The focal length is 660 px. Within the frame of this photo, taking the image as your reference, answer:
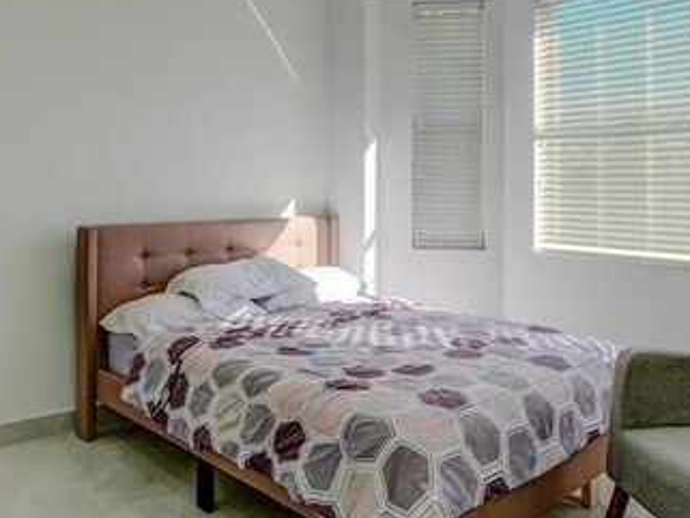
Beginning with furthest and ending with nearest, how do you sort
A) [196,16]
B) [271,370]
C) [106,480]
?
[196,16] → [106,480] → [271,370]

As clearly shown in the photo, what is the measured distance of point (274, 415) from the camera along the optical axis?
7.15 feet

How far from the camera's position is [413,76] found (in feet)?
13.5

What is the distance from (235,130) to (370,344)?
1782mm

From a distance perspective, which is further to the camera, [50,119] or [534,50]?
[534,50]

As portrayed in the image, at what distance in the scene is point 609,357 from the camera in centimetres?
268

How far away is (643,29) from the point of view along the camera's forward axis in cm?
340

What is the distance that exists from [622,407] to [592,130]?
194 centimetres

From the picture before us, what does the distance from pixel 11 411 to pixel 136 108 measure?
162 cm

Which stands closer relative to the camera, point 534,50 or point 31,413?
point 31,413

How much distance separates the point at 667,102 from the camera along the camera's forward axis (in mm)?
3348

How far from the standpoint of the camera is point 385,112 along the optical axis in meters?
4.14

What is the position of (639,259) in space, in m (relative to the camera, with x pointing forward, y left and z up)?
(3.52, -1.53, 0.01)

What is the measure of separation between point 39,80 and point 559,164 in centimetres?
286

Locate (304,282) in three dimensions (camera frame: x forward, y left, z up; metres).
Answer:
(3.51, 0.22, -0.11)

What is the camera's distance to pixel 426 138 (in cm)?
416

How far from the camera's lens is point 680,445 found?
2062mm

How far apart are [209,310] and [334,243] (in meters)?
1.29

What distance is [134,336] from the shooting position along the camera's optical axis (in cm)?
304

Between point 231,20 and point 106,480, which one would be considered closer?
point 106,480

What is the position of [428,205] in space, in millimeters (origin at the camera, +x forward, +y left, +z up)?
(4203, -529, 354)

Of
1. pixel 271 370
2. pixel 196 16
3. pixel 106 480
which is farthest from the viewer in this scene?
pixel 196 16

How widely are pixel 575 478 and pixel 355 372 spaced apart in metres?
0.83
